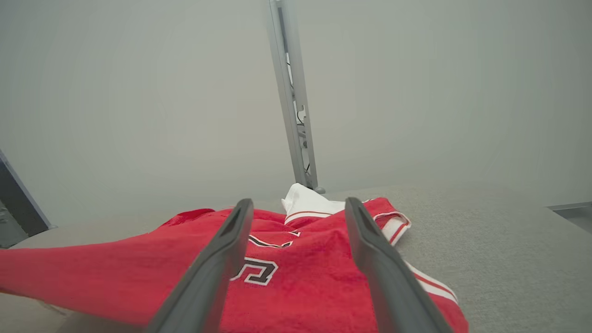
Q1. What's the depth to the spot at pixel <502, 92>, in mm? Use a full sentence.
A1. In camera coordinates, the spot at pixel <502, 92> has a depth of 563 mm.

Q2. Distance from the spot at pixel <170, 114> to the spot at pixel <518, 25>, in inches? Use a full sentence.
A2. The Euclidean distance from the spot at pixel <518, 25> to the spot at pixel <170, 114> measures 35.4 in.

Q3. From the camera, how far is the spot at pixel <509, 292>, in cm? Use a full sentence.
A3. The spot at pixel <509, 292> is at a depth of 19.5 cm.

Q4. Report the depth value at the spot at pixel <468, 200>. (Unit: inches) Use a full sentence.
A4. The depth of the spot at pixel <468, 200> is 13.3 in.

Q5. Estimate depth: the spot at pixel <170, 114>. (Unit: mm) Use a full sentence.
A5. The spot at pixel <170, 114> lies at roughly 637 mm from the camera.

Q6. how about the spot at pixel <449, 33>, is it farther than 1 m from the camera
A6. no

